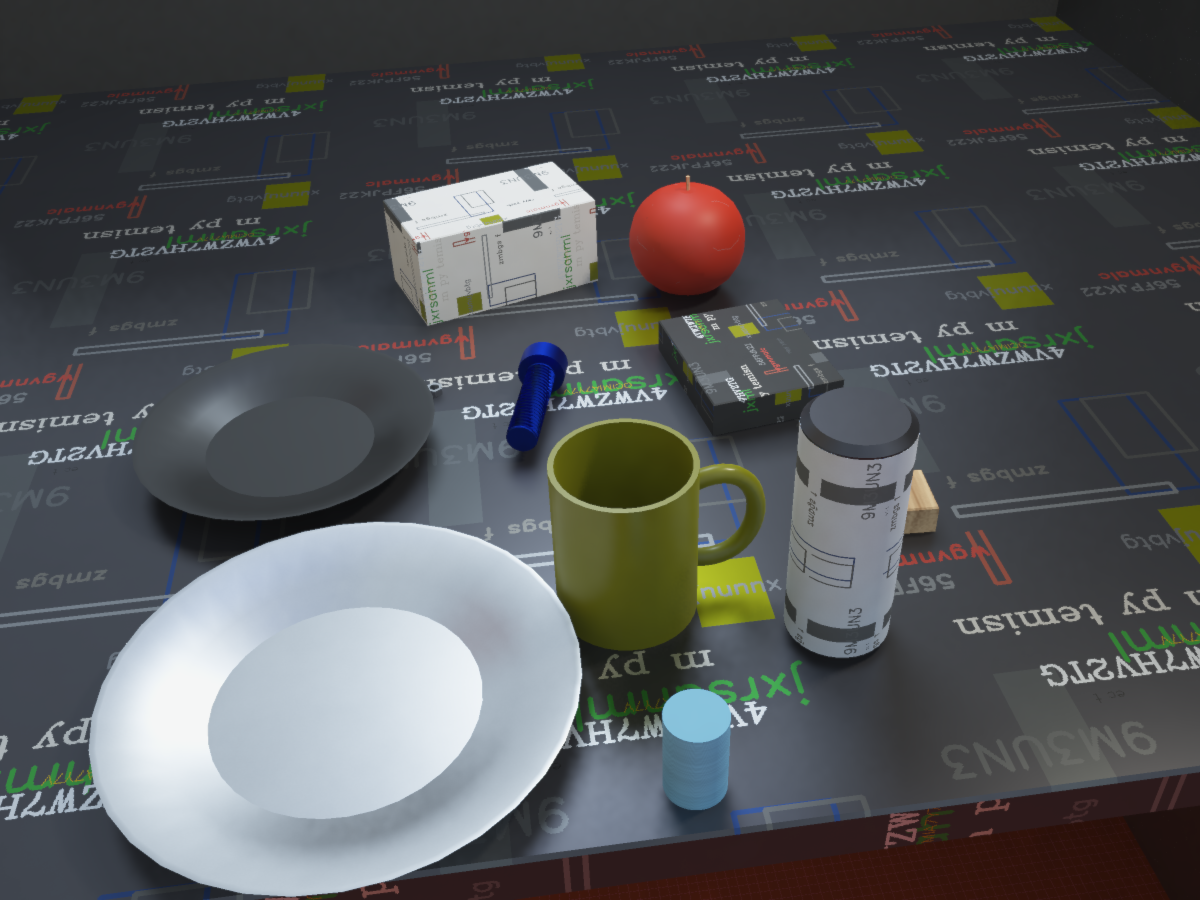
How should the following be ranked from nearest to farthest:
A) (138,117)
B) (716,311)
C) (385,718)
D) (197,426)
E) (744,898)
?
(385,718)
(197,426)
(716,311)
(138,117)
(744,898)

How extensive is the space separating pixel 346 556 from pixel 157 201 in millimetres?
543

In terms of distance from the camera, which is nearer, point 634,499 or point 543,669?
point 543,669

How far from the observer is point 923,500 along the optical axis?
2.211 feet

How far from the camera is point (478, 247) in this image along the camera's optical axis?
85.7 centimetres

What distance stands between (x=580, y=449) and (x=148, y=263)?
1.687ft

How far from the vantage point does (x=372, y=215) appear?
1.020 meters

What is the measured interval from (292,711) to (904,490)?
0.309m

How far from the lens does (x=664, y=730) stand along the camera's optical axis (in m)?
0.521

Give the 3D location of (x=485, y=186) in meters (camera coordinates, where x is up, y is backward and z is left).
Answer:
(0.196, -0.901, 0.085)

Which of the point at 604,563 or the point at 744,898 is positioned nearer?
the point at 604,563

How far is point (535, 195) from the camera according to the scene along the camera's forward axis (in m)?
0.886

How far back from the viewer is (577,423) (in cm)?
77.4

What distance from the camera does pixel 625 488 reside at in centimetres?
64.4

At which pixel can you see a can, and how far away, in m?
[848, 519], 0.547 m

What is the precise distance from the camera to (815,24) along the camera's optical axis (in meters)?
1.331

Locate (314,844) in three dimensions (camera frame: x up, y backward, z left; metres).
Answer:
(-0.169, -0.519, 0.122)

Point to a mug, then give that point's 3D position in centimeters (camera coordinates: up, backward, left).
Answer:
(640, 550), at (-4.8, -57.6, -1.9)

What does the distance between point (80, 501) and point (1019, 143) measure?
0.838m
